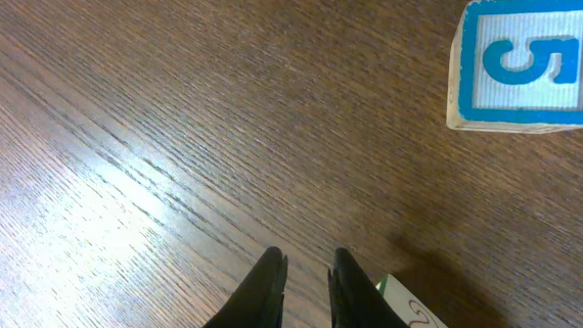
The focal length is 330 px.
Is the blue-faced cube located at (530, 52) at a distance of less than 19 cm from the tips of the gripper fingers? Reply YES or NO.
YES

